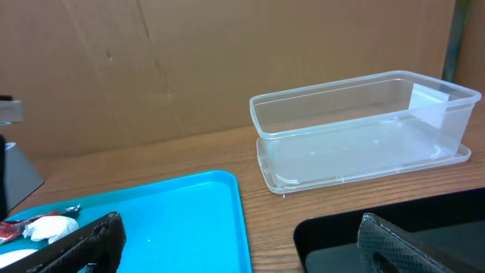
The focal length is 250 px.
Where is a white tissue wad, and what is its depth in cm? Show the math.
Location: (51, 227)
Endpoints: (31, 238), (69, 217)
Apparent span = sqrt((69 - 31)^2 + (238 - 217)^2) = 43 px
Actual span: about 5.9 cm
Distance = focal length * actual span / apparent span = 250 * 5.9 / 43 = 34.3 cm
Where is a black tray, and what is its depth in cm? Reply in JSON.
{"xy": [443, 218], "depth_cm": 27.7}
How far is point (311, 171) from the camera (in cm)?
37.9
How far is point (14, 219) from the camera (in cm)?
42.2
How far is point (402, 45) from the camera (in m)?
0.567
